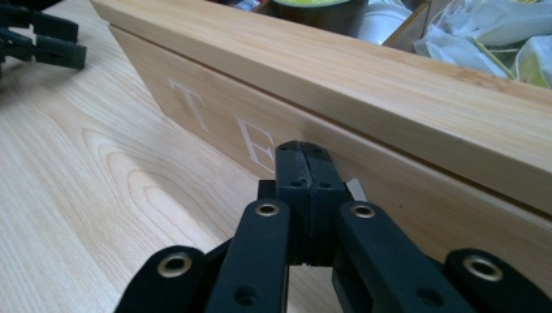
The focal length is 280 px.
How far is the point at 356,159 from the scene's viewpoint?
0.083 m

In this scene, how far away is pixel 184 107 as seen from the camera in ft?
0.569

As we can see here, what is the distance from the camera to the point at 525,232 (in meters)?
0.064

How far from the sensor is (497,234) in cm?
7.0

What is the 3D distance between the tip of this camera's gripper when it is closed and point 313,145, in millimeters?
26

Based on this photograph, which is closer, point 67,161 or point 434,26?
point 434,26

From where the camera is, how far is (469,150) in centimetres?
6.0

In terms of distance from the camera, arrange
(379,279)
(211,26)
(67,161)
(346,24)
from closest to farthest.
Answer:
(379,279) < (211,26) < (346,24) < (67,161)

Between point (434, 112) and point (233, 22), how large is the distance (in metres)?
0.079

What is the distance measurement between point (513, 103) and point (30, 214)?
250 mm

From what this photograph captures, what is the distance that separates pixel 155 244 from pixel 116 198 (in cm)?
4.8

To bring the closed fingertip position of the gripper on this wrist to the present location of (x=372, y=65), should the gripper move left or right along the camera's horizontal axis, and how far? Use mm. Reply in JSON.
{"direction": "right", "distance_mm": 18}

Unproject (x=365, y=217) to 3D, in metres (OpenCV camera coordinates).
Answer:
(0.022, 0.015, 0.069)

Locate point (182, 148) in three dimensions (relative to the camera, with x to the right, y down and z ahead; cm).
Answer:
(-6.4, -0.6, 19.6)

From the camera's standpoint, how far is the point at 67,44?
26.7cm

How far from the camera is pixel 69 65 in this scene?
0.278m

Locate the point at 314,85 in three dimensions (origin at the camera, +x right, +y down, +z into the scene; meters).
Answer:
(0.011, -0.020, 0.079)

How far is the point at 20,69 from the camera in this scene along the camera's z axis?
0.315 meters

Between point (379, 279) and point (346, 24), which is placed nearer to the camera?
point (379, 279)

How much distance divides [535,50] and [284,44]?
86 mm

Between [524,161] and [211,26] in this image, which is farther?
[211,26]

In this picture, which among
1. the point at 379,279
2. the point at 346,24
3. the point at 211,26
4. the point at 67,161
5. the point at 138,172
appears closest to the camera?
the point at 379,279

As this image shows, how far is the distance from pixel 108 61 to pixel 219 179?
0.213 metres

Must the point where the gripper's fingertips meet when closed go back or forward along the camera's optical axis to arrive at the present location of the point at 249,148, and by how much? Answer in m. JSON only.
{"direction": "forward", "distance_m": 0.034}

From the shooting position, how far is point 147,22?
124 mm

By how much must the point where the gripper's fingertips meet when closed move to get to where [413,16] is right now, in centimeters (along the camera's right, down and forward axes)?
(4.8, -6.5, 0.4)
